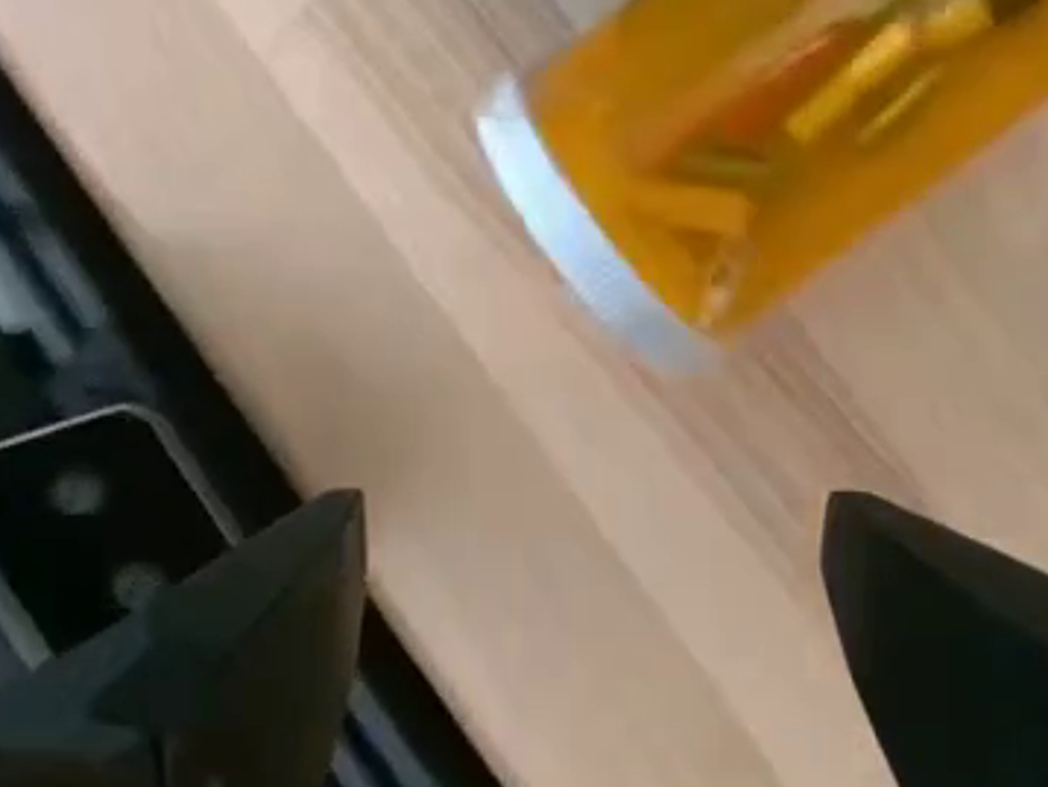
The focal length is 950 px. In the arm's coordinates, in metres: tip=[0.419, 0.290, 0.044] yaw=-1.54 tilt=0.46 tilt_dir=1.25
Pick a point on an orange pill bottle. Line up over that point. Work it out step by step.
Orange pill bottle: at (847, 54)
Going straight down, the gripper lands at: (709, 431)
Gap right in the picture: about 0.021 m
Gap up in the picture: about 0.052 m
Picture right, in the arm's axes = (cos(yaw), sin(yaw)) = (cos(-1.54), sin(-1.54)) = (0.031, -1.000)
Picture up, in the arm's axes = (-sin(yaw), cos(yaw)) = (1.000, 0.031)
Move = gap right * picture right + gap up * picture up = 0.021 * (0.031, -1.000) + 0.052 * (1.000, 0.031) = (0.053, -0.019) m
New position = tip + move = (0.419, 0.290) + (0.053, -0.019) = (0.472, 0.271) m
Length of the move = sqrt(0.053^2 + (-0.019)^2) = 0.056 m
Lined up to begin with (within 0.02 m)? 0.056 >= 0.02, so no
